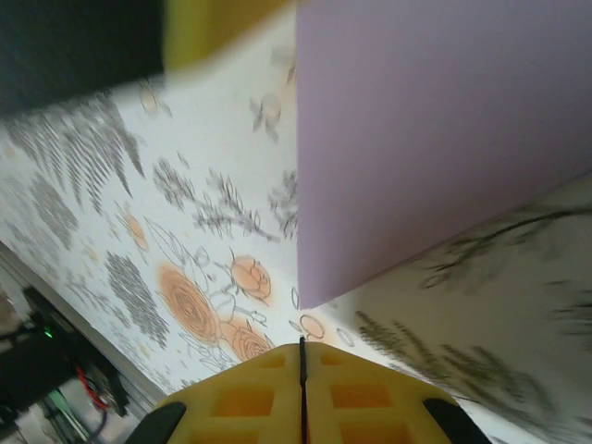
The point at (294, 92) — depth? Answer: 79 mm
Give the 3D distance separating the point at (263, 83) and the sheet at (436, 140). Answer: 42 mm
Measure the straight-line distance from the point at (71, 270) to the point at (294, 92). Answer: 264 mm
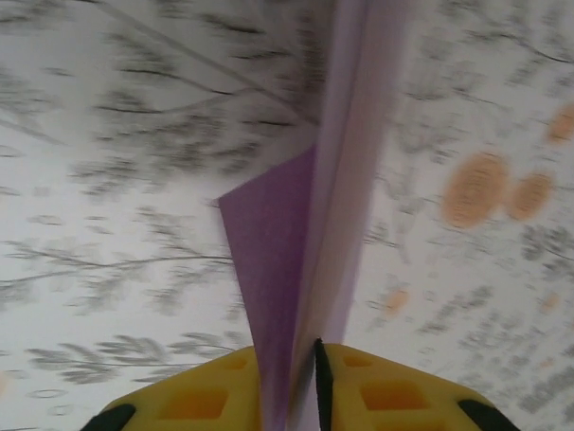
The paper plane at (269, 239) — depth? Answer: 147 mm
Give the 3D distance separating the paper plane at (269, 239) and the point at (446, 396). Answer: 93 mm
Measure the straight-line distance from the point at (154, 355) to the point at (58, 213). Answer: 72 mm
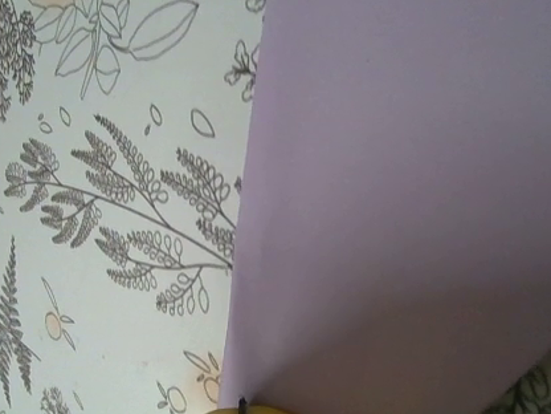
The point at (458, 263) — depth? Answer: 67 mm
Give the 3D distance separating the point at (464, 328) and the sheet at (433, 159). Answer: 22 mm
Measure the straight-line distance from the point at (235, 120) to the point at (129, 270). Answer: 45 mm
